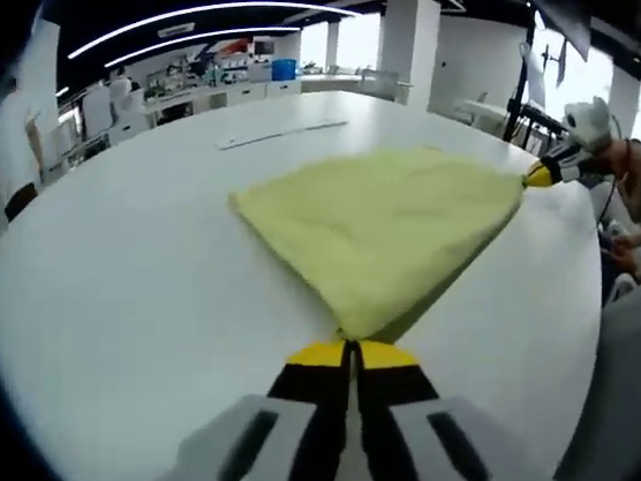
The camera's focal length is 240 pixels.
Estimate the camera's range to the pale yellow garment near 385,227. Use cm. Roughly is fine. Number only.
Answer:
21
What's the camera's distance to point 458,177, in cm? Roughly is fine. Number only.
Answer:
29
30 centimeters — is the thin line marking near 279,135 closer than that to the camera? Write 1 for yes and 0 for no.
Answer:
0
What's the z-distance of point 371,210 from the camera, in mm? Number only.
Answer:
231
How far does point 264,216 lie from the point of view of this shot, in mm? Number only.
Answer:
227
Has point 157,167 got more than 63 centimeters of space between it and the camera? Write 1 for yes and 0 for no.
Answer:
0
